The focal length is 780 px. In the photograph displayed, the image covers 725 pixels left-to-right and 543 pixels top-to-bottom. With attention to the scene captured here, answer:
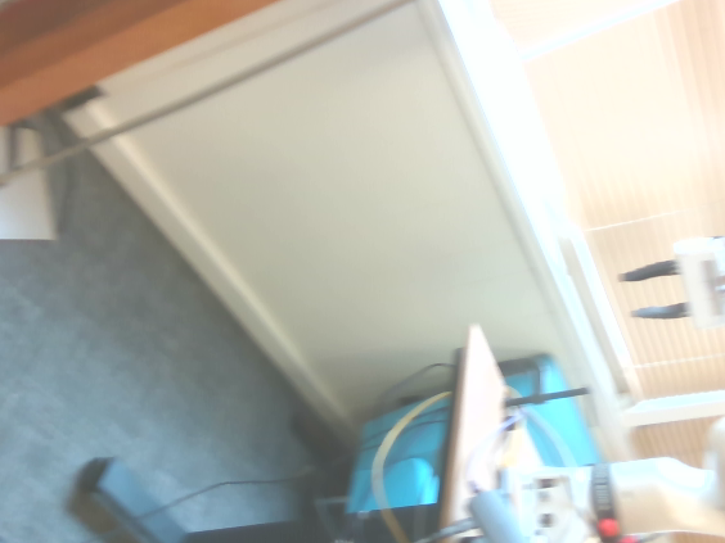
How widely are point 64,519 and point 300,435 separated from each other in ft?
2.603

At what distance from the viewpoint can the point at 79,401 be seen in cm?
143.4

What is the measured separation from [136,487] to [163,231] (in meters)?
0.576

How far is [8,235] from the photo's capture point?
1394mm

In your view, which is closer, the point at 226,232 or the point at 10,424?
the point at 10,424

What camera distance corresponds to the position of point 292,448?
202.9cm

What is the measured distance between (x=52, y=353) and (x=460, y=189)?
2.836 feet

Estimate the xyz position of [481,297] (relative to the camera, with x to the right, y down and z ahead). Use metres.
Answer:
(0.280, 0.061, 1.833)

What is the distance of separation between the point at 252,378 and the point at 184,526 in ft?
1.403

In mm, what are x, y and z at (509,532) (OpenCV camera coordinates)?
(187, 332, 997)

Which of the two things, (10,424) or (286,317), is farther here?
(286,317)

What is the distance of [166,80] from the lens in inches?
60.39

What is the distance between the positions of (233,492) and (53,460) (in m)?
0.517

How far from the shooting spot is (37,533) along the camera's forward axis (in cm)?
131.1

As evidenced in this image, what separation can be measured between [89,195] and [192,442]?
0.564 meters

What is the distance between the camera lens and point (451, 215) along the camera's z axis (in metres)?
1.699

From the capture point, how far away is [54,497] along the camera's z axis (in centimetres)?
135.1

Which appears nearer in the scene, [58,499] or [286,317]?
[58,499]

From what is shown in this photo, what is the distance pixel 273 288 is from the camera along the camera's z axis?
1.883 metres

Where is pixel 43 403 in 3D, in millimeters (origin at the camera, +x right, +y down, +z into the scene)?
(-553, 229, 1366)

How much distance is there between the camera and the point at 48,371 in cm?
138.8
